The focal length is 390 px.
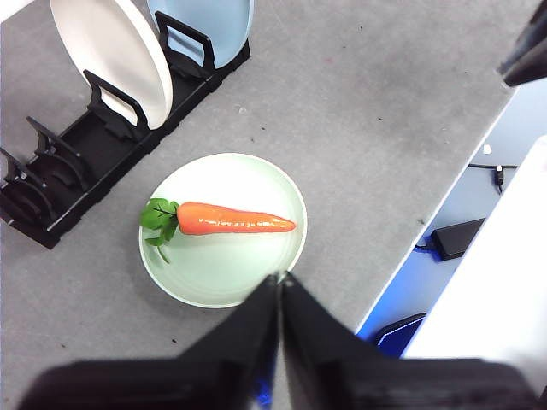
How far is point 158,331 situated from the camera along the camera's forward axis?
0.439 meters

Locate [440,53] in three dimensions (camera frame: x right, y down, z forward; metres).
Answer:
(0.245, -0.233, 0.596)

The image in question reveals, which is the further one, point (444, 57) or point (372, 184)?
point (444, 57)

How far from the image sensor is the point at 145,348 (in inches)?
16.99

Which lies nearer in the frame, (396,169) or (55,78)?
(396,169)

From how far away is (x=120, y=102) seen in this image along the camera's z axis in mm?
541

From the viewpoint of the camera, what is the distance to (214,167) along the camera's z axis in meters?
0.508

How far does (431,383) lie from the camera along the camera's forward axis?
5.3 cm

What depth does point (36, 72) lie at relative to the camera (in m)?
0.632

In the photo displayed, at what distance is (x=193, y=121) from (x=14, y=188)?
0.807 ft

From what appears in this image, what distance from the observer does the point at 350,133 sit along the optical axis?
54.0 cm

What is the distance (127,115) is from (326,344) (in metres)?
0.536

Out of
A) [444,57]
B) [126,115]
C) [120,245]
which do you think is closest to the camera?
[120,245]

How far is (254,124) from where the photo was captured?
21.92 inches

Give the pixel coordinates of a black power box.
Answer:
[454, 237]

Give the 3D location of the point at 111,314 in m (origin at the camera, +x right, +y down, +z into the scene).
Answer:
(-0.194, 0.126, 0.450)

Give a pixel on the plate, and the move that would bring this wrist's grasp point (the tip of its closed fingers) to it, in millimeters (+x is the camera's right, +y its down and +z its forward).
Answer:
(257,266), offset (-27, 45, 329)

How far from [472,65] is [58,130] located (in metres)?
0.621

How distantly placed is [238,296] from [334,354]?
377 mm
